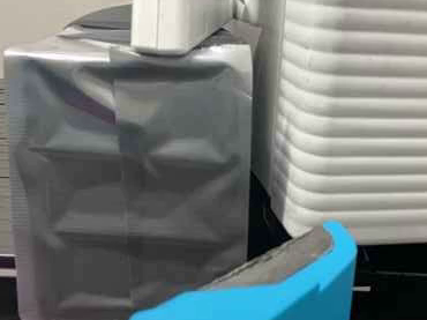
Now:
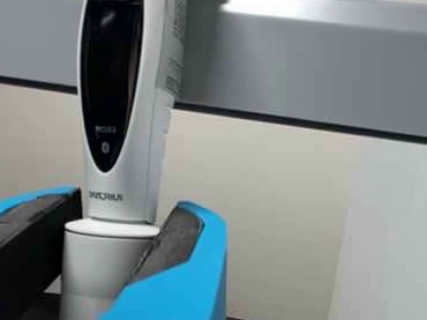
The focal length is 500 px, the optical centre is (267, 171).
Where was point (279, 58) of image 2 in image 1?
out of view
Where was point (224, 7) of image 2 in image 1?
out of view
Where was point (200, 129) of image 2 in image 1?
out of view
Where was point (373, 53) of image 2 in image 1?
out of view
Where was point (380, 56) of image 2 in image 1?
out of view
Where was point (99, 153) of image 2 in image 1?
out of view
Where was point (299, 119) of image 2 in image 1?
out of view
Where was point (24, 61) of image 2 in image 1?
out of view
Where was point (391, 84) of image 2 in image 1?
out of view
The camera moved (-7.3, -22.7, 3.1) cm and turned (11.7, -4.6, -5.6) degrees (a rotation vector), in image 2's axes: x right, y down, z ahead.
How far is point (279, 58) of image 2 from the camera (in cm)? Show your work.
In image 1: out of view, so can't triangulate
Estimated depth ~ 19.3 cm
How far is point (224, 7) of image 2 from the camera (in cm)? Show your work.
In image 1: out of view, so can't triangulate
Estimated depth ~ 19.7 cm
